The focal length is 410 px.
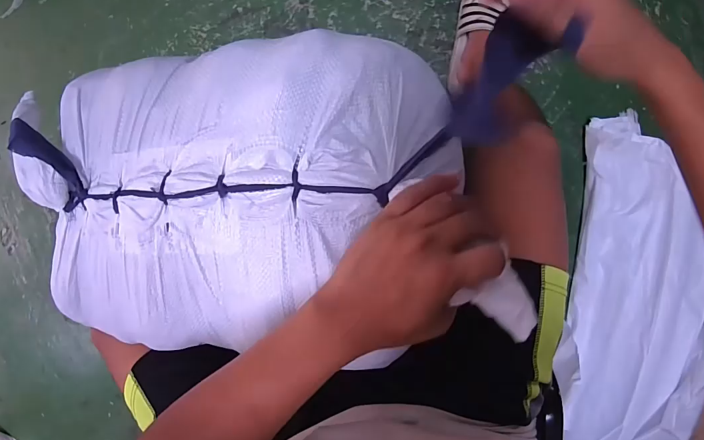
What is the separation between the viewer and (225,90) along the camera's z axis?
332 millimetres

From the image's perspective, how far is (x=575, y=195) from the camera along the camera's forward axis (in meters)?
0.845

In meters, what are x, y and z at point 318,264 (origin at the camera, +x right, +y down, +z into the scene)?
(-0.026, 0.035, 0.323)

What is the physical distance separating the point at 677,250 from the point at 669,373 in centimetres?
31.5

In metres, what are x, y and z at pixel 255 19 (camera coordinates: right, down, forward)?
(-0.231, -0.484, 0.877)

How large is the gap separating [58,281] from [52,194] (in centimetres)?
10.2

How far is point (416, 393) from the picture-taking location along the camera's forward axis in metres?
0.960

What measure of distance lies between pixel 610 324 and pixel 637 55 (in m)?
0.837

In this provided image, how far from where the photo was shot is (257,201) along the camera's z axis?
0.322 meters

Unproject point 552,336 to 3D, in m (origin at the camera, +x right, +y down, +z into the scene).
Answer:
(0.209, 0.116, 0.379)

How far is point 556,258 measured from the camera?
38.1cm

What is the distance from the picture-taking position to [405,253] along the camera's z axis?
10.46 inches

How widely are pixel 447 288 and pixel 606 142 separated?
0.756 m

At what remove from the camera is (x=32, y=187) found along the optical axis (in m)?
0.340

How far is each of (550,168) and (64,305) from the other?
55.9 centimetres

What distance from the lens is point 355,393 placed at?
960 mm

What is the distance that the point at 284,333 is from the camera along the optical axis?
266mm
